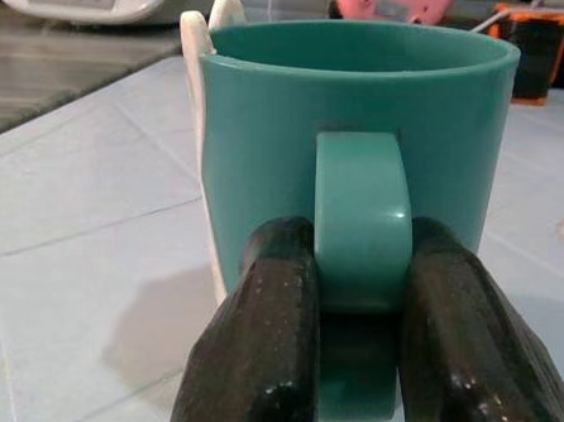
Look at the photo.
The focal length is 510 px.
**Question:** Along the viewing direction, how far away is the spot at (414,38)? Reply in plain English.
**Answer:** Depth: 170 mm.

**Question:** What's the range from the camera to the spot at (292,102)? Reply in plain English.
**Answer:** Maybe 100 mm.

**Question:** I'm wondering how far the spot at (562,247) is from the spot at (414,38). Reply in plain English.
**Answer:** Looks like 143 mm.

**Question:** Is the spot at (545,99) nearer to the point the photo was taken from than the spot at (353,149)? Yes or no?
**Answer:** No.

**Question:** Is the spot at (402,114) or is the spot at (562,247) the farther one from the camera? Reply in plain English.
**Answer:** Looks like the spot at (562,247).

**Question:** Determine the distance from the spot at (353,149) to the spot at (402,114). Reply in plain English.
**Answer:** Approximately 14 mm.

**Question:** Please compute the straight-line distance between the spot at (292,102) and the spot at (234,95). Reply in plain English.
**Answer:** Somewhere around 15 mm.

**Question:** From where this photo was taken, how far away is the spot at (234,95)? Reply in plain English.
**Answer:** 109 mm or so.

